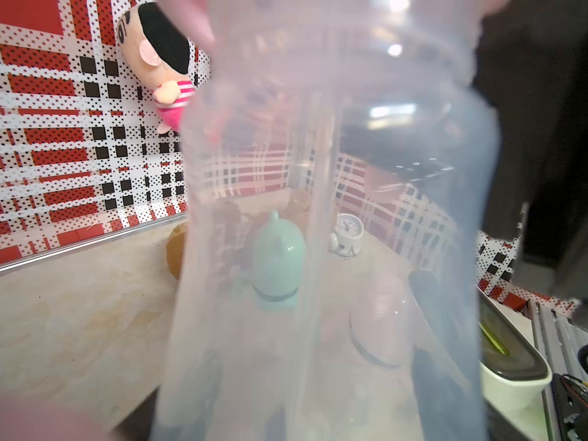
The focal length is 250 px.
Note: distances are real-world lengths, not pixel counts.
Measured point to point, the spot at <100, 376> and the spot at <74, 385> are 0.02 m apart.
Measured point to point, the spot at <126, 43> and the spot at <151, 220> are 0.35 m apart.
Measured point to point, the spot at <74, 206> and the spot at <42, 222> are 0.05 m apart.
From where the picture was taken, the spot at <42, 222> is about 0.47 m away.
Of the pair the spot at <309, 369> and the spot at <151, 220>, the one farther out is the spot at <151, 220>.
